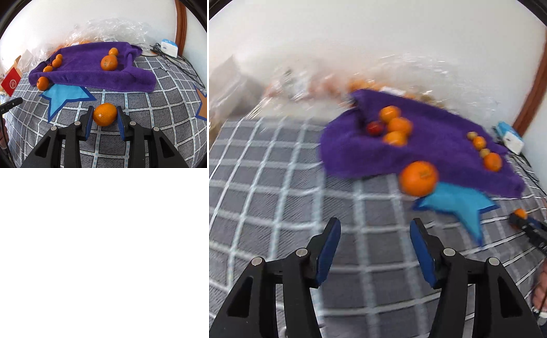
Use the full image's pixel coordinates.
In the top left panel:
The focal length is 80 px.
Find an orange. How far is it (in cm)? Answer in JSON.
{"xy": [105, 114], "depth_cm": 9.9}
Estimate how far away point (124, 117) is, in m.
0.09
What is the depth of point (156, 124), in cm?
9.8
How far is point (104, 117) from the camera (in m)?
0.10
